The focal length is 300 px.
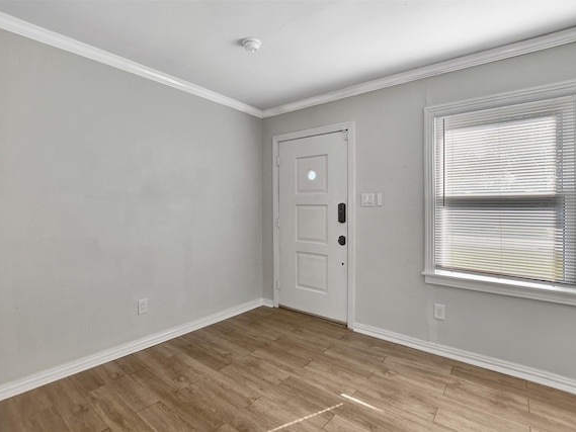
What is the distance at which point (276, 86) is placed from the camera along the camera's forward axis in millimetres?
3029

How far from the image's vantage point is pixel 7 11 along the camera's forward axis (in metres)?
1.82

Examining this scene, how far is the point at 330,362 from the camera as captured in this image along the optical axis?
2457 millimetres

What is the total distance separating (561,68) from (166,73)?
3127 millimetres

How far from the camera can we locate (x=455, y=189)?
2576mm

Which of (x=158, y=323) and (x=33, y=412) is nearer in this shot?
(x=33, y=412)

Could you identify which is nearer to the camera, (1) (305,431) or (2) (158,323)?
(1) (305,431)

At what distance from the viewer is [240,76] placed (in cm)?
278

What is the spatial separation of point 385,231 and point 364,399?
147cm

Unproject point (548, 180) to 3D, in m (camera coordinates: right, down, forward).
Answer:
(1.89, -0.26, 2.21)

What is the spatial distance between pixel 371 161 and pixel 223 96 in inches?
69.5

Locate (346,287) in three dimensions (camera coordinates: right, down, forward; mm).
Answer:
(621, 765, 3169)

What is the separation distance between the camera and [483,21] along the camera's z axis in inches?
78.5

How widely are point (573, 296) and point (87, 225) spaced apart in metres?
3.58

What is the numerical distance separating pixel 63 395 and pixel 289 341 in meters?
1.76

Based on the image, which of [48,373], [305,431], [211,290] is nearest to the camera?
[305,431]

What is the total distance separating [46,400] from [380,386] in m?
2.27

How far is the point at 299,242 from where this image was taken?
3.55 m

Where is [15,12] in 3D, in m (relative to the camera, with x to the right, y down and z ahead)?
(-1.74, -1.30, 1.83)

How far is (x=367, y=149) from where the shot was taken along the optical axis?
299cm

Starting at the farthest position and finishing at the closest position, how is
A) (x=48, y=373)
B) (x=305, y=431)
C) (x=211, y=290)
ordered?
(x=211, y=290) → (x=48, y=373) → (x=305, y=431)

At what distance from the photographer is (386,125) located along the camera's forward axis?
2.88 meters

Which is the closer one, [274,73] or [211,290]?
[274,73]
